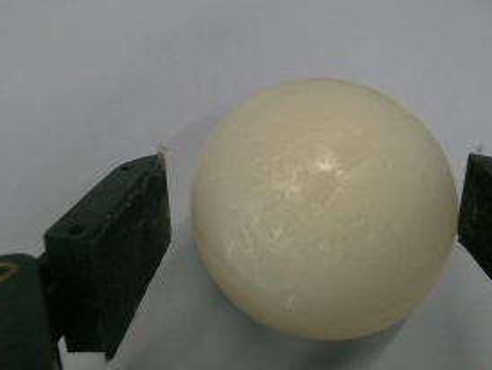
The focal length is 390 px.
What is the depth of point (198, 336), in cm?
10.7
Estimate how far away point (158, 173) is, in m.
0.09
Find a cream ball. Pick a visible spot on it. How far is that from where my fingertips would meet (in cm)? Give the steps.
Where the fingertips would meet: pixel (306, 180), depth ≈ 11.4 cm
Cream ball: pixel (324, 200), depth ≈ 8.7 cm
Ahead = object depth - fingertip depth = 8.7 - 11.4 = -2.7 cm
Right of the fingertips ≈ 0.2 cm
Down from the fingertips ≈ 0.3 cm
Total distance = √(ahead² + right² + down²) = √((-2.7)² + 0.2² + 0.3²) = 2.7 cm
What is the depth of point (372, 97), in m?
0.10
